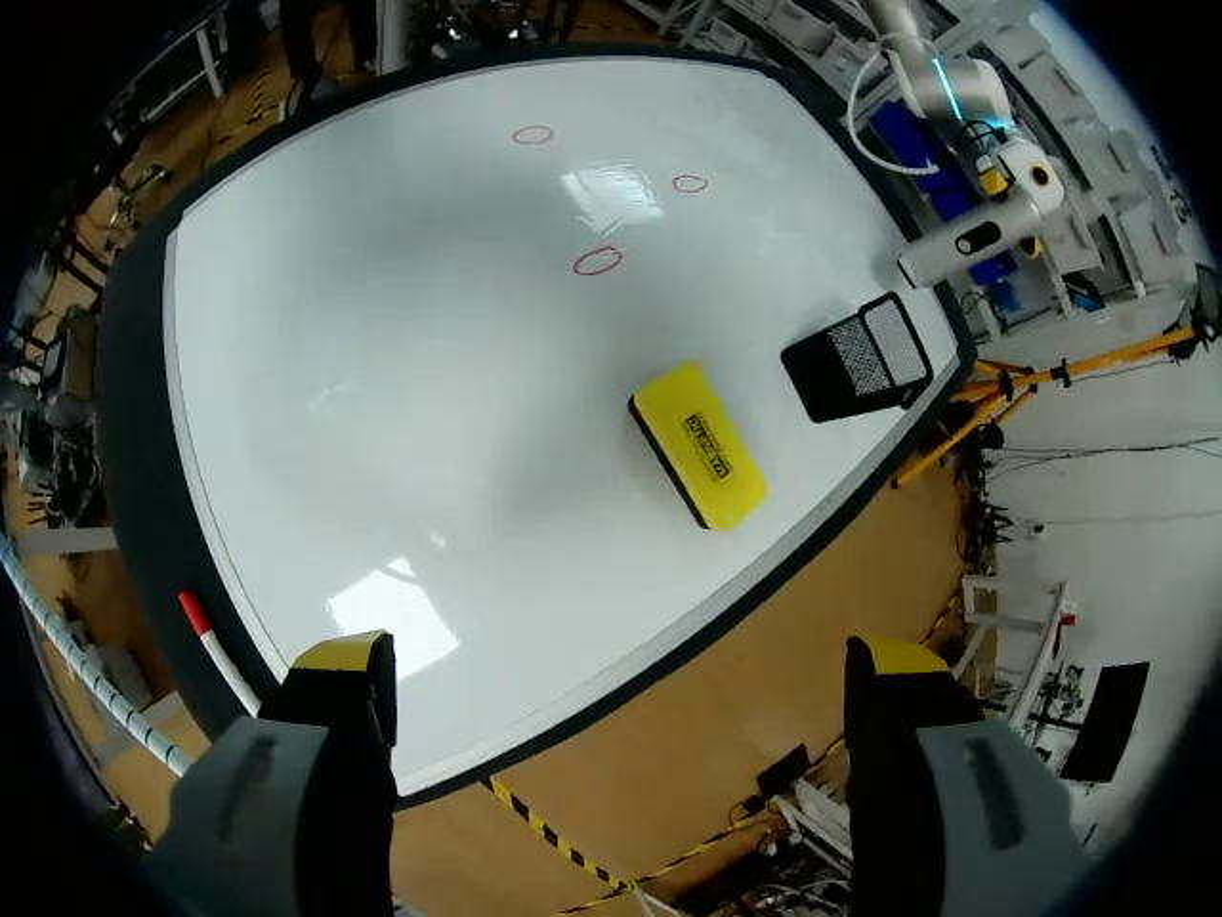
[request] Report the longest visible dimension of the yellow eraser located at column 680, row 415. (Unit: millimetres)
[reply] 108 millimetres.
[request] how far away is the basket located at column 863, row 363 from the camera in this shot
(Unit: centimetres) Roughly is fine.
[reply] 25 centimetres.
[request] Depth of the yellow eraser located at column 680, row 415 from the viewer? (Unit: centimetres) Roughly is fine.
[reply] 25 centimetres.
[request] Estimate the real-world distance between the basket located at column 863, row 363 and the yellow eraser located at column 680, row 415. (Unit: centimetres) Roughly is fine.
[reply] 14 centimetres.
